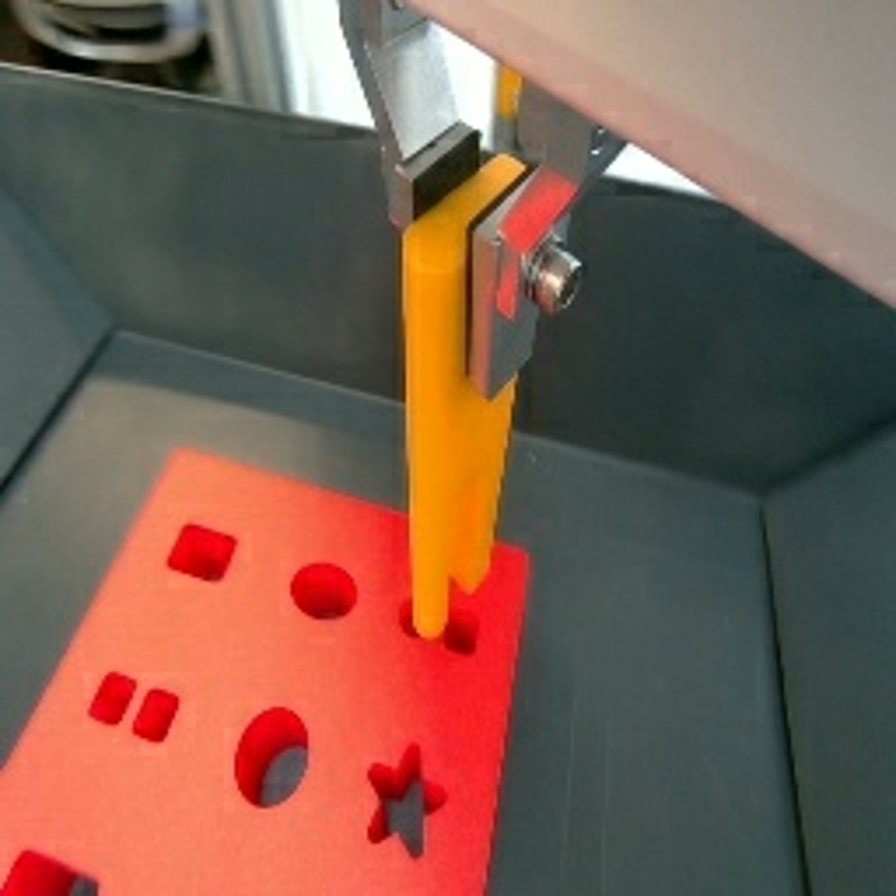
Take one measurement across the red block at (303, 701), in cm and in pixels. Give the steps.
Actual size ≈ 22.9 cm
Edges: (62, 668), (506, 730)
Apparent size = √((506 − 62)² + (730 − 668)²) = 448 px
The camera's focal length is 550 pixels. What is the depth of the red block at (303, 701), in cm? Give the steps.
Distance from the camera = focal length × actual size / apparent size = 550 × 22.9 / 448 = 28.1 cm
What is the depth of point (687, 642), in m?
0.35
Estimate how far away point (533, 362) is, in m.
0.40
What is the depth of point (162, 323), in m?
0.46
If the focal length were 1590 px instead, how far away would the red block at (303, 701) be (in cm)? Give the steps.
Distance from the camera = focal length × actual size / apparent size = 1590 × 22.9 / 448 = 81.3 cm
